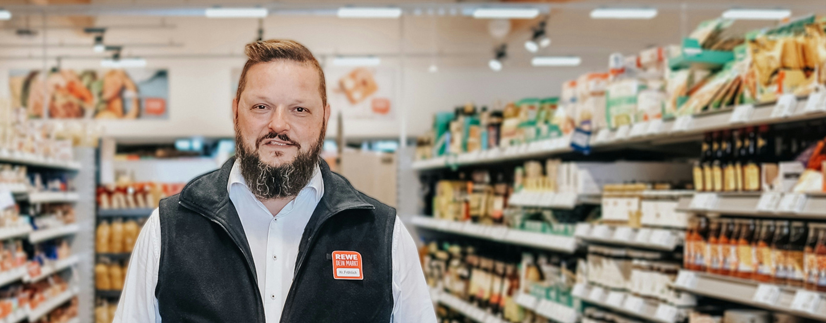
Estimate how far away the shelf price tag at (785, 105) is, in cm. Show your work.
Edge pixels: (770, 116), (795, 96)
Actual size: about 10.2 cm
Apparent size = sqrt((795 - 770)^2 + (116 - 96)^2) = 32 px
Focal length: about 770 px
Depth = focal length * actual size / apparent size = 770 * 10.2 / 32 = 245.4 cm
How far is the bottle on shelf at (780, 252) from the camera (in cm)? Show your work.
Edge pixels: (782, 220), (778, 283)
Actual size: about 21.3 cm
Apparent size = sqrt((782 - 778)^2 + (283 - 220)^2) = 63 px
Depth = focal length * actual size / apparent size = 770 * 21.3 / 63 = 260.3 cm
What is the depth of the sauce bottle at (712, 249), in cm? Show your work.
Edge pixels: (713, 218), (711, 272)
Actual size: about 20.1 cm
Apparent size = sqrt((713 - 711)^2 + (272 - 218)^2) = 54 px
Depth = focal length * actual size / apparent size = 770 * 20.1 / 54 = 286.6 cm
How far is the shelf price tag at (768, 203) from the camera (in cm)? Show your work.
Edge pixels: (756, 210), (781, 193)
Actual size: about 9.9 cm
Apparent size = sqrt((781 - 756)^2 + (210 - 193)^2) = 30 px
Depth = focal length * actual size / apparent size = 770 * 9.9 / 30 = 254.1 cm
